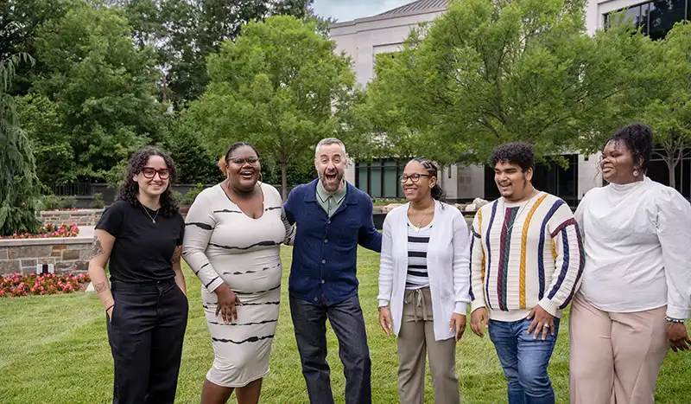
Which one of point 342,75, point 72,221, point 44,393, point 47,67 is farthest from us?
point 47,67

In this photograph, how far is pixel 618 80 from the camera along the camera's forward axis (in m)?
13.8

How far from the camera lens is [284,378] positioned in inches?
205

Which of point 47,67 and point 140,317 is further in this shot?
point 47,67

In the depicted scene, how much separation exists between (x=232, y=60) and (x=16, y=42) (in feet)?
47.1

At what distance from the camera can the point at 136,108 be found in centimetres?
3042

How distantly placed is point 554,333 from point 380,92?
16.7m

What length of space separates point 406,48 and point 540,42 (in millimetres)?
4098

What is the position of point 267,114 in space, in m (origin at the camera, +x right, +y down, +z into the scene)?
(-3.37, -3.77, 23.62)

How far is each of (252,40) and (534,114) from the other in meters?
15.2

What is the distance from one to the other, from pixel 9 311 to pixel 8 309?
0.13m

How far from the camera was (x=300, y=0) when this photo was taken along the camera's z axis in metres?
41.4

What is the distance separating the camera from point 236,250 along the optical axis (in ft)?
11.9

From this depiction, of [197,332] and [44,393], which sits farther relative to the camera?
[197,332]

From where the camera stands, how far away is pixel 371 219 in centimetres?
412

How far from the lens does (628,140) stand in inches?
128

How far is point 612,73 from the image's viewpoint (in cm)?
1367

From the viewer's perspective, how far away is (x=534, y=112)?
1377 cm

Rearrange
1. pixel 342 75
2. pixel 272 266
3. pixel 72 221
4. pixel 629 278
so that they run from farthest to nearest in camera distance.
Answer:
pixel 342 75, pixel 72 221, pixel 272 266, pixel 629 278

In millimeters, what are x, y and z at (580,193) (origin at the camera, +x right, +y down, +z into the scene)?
(11778, -434, 27484)

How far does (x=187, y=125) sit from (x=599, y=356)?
32.5 meters

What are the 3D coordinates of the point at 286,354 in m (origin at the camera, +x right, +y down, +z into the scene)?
(-0.64, 1.65, 5.93)

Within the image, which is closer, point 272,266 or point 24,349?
point 272,266
